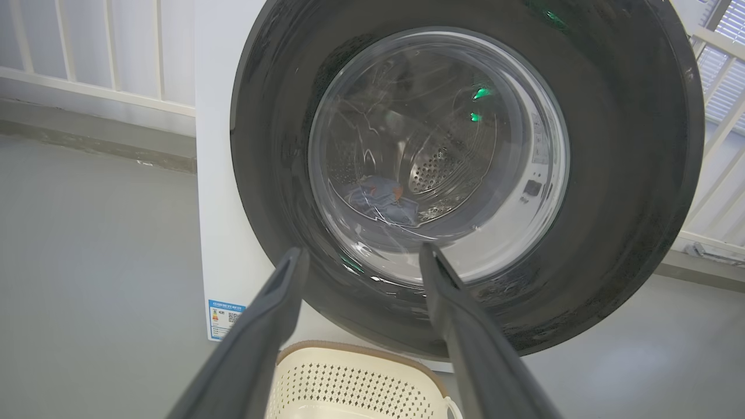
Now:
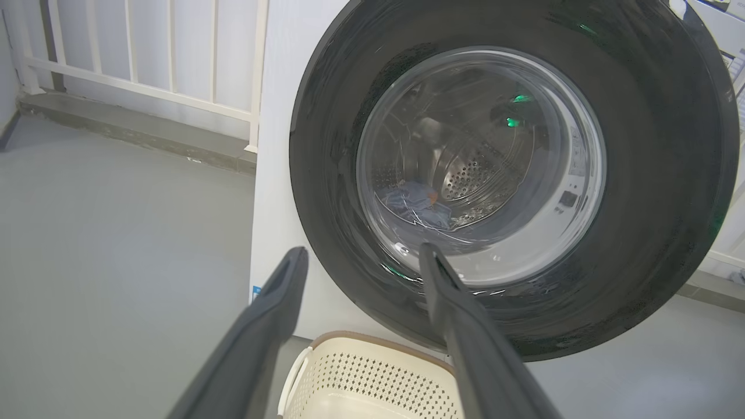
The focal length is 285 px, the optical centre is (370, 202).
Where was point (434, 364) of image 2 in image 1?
[409, 366]
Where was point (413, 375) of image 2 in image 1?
[387, 378]
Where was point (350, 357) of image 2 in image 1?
[320, 367]
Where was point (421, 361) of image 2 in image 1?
[395, 364]
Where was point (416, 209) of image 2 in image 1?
[379, 206]
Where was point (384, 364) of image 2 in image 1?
[356, 370]
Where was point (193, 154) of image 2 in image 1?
[143, 157]
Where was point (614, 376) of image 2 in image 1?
[585, 354]
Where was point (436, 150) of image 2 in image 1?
[400, 142]
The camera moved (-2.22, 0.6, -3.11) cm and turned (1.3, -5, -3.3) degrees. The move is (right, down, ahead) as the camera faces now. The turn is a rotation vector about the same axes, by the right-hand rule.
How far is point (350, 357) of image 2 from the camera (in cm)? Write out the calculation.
Same point in image 1: (320, 367)
Lens distortion: small
Without the rotation = (320, 367) rotated by (-1.3, 5, 3.3) degrees = (335, 371)
Parallax in x = 335 - 350 = -15 px
Pixels from centre = 335 - 370 = -35 px
Depth = (focal length × move right - pixels from centre × move ahead) / parallax = (285 × (-2.22) - (-35) × (-3.11)) / (-15) = (-632.7 - 108.85) / (-15) = -741.55 / (-15) = 49.4 cm
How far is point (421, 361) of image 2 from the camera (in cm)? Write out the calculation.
Same point in image 1: (395, 364)
Lens distortion: small
Without the rotation = (395, 364) rotated by (-1.3, 5, 3.3) degrees = (411, 376)
Parallax in y = 376 - 361 = 15 px
Pixels from centre = 376 - 202 = 174 px
Depth = (focal length × move down - pixels from centre × move ahead) / parallax = (285 × 0.6 - 174 × (-3.11)) / 15 = (171 - (-541.14)) / 15 = 712.14 / 15 = 47.5 cm
